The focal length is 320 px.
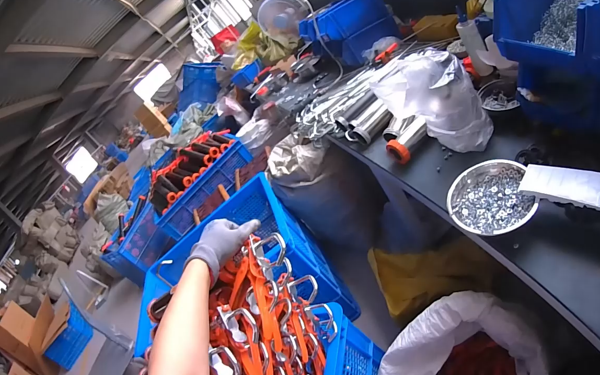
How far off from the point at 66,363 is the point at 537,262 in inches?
148.21

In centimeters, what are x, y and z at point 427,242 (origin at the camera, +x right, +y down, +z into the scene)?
(45.2, 18.9, 106.2)

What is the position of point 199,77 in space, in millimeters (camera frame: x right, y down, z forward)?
(-1326, -1487, 3939)

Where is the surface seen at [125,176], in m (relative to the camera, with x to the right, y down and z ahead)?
(-2.095, -0.176, 3.458)

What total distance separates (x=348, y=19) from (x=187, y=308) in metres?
1.34

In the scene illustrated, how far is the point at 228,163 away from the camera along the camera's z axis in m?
1.98

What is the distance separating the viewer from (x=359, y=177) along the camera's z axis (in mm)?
1299

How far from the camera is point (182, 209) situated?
74.88 inches

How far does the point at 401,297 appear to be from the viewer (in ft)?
3.15

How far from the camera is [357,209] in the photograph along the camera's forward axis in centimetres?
130.8

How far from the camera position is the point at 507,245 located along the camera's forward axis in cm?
44.5

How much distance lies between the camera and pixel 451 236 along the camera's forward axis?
3.442 feet

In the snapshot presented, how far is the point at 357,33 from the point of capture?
1.32 meters

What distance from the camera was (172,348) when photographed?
11.44 inches

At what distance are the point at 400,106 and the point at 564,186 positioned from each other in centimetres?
36.0

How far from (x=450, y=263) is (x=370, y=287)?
14.84 inches

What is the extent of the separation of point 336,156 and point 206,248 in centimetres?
85.4
